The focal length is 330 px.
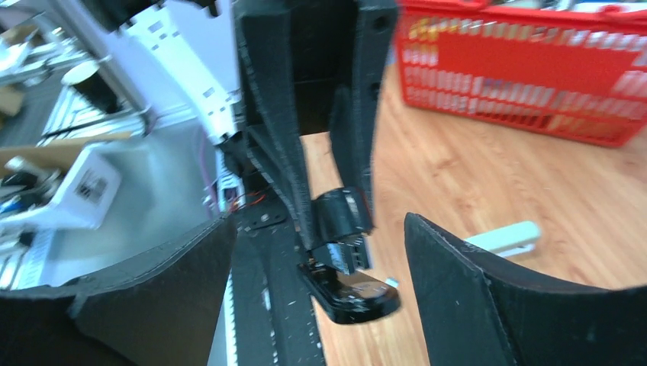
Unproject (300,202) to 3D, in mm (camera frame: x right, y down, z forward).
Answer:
(-10, 11, 171)

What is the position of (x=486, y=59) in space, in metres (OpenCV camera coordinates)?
(0.261, -0.191, 0.510)

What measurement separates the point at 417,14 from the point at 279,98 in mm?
432

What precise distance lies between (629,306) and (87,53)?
0.82 m

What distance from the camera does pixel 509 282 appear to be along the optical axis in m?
0.07

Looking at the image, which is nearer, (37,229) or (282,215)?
(282,215)

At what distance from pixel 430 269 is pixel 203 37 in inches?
28.43

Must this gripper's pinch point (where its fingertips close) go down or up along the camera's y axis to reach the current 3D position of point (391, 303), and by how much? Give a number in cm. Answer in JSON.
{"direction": "down", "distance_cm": 3.8}

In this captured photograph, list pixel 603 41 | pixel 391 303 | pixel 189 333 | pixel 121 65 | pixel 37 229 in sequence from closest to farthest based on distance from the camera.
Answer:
pixel 189 333 < pixel 391 303 < pixel 603 41 < pixel 37 229 < pixel 121 65

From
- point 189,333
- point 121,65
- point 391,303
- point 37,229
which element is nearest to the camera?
point 189,333

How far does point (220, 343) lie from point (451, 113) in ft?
1.86

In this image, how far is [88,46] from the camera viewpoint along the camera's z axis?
625 mm

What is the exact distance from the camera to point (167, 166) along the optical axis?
27.35 inches

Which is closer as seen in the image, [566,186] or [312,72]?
[312,72]

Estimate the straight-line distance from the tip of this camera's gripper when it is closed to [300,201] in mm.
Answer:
24

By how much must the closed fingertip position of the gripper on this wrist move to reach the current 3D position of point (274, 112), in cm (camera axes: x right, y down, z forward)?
(-1.6, -5.1, 0.6)

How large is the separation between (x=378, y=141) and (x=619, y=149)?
39.9 centimetres

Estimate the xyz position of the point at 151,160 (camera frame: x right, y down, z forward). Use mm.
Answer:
(-370, -45, 714)

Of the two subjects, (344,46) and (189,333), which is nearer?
(189,333)

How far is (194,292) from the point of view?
10.0 centimetres

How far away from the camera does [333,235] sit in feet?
0.52

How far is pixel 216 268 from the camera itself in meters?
0.12

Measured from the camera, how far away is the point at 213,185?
2.103 ft

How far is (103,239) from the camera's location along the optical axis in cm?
60.7

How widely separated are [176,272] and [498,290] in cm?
7.9

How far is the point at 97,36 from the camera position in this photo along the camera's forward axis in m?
0.63

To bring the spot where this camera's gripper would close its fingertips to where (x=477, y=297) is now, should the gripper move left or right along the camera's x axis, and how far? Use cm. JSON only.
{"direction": "right", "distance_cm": 4.3}
